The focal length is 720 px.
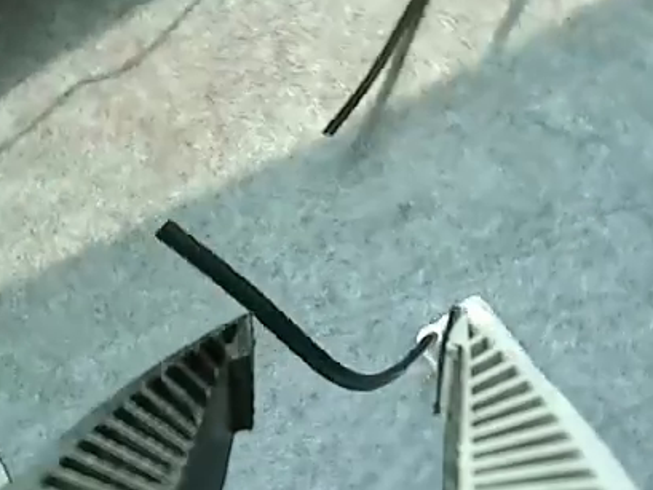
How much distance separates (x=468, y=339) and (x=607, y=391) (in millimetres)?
189

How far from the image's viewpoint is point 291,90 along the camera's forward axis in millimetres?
312

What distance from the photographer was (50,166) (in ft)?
1.109

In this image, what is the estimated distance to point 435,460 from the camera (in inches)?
11.63

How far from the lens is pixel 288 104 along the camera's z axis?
31.2cm

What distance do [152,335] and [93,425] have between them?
9.12 inches

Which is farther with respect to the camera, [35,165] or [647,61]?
[35,165]

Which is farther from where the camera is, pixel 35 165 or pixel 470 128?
pixel 35 165

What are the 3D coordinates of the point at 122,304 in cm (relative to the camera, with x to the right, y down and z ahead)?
(-9.4, 2.7, 32.7)

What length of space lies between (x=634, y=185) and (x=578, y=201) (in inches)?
0.81

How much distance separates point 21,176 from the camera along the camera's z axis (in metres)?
0.341

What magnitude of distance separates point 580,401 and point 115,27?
0.258 metres

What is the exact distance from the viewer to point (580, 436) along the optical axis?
3.79 inches

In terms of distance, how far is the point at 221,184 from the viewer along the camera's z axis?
12.51 inches

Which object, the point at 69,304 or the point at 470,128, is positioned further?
the point at 69,304

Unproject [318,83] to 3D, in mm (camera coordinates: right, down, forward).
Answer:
(-3, -69, 310)

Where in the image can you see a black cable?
[259, 300]

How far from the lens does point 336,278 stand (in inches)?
12.04
